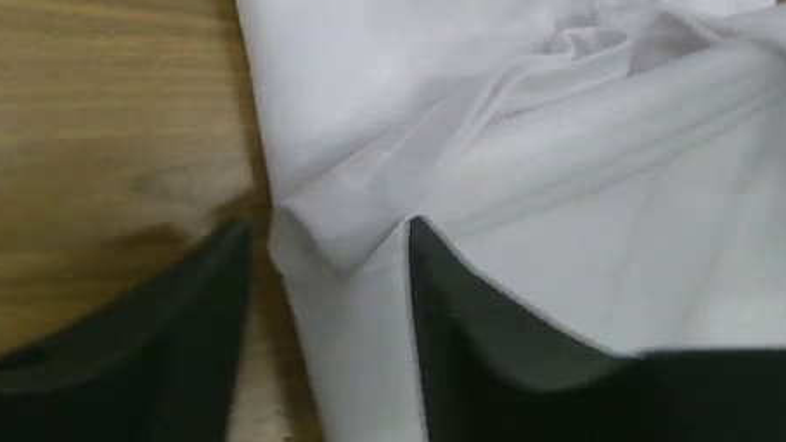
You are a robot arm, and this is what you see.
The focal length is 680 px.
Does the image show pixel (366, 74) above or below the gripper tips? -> Above.
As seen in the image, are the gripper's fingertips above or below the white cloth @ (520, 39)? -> Below.
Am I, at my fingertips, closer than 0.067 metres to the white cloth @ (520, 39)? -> No.
